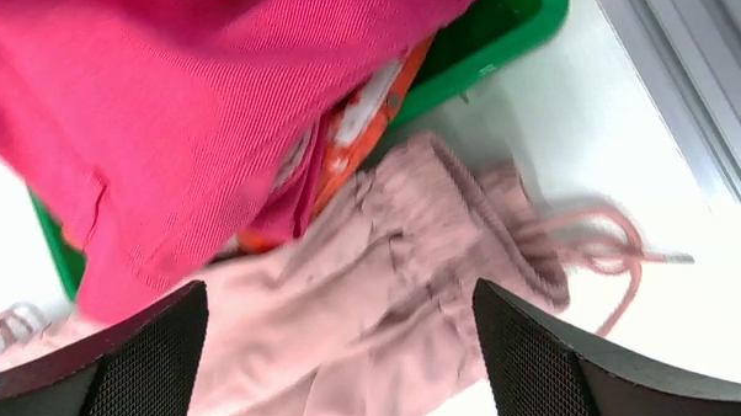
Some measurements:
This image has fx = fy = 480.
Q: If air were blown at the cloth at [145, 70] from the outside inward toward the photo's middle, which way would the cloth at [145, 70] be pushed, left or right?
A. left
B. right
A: B
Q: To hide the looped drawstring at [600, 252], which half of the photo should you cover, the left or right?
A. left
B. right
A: B
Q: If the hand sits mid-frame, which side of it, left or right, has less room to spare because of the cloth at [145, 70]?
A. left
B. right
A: A
